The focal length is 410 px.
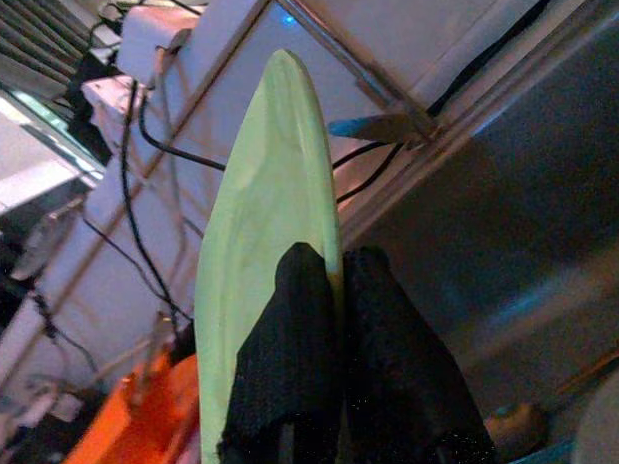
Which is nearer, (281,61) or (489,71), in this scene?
(281,61)

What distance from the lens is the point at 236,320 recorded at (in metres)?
0.197

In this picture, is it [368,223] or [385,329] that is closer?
[385,329]

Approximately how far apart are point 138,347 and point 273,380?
2.078 feet

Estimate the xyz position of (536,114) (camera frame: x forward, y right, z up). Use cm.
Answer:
(31.2, 18.0, 9.3)

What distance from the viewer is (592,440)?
229 mm

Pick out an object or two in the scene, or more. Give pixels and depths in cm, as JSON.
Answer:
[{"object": "green plate", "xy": [271, 225], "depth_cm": 17.0}]

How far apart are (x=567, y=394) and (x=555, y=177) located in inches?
7.03

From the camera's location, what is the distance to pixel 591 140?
0.312 metres

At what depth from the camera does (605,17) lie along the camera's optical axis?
0.896 feet

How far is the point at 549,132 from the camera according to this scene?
1.038ft

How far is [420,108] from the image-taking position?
0.373 m

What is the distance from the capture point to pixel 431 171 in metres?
0.350

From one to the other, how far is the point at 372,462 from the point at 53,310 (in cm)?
67.7

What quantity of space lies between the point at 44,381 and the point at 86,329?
0.662 feet

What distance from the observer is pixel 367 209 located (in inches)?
15.83

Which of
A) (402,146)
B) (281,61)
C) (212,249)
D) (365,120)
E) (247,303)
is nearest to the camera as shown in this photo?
(281,61)

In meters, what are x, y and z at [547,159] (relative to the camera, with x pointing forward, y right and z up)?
(0.327, 0.197, 0.060)
